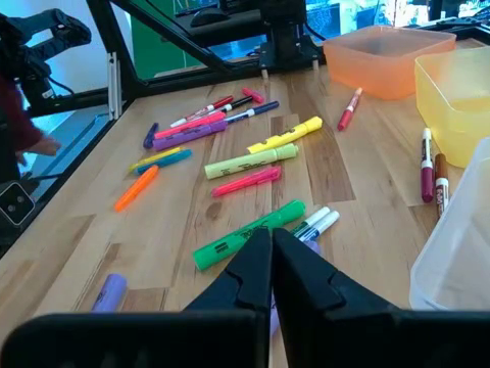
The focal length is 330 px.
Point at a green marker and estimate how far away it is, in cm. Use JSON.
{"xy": [213, 251], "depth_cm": 29.9}
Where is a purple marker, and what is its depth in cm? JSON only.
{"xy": [198, 132], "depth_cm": 52.4}
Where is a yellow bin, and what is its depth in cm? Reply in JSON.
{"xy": [488, 88], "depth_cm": 44.5}
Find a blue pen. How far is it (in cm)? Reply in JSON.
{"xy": [176, 157], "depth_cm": 47.4}
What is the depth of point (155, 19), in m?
0.69
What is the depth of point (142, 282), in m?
0.30
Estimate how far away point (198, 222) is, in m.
0.36
